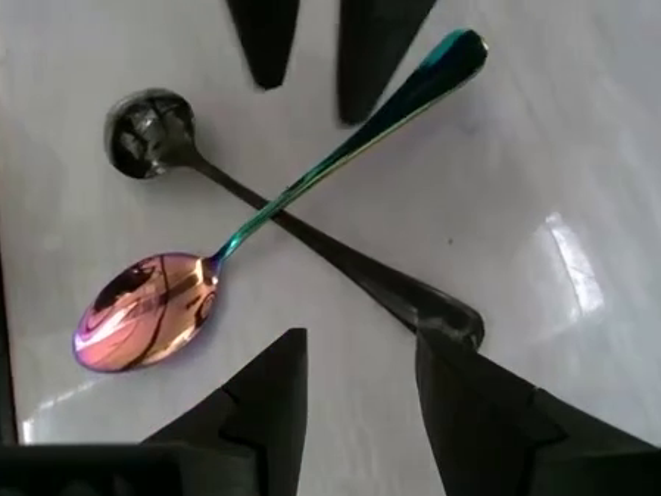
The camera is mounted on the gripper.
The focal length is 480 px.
- Do we move right or left to line up with the teal-handled spoon @ (143, 318)?
- Left.
- How much approach distance remains between the fingertips and the teal-handled spoon @ (143, 318) in m?
- 0.067 m.
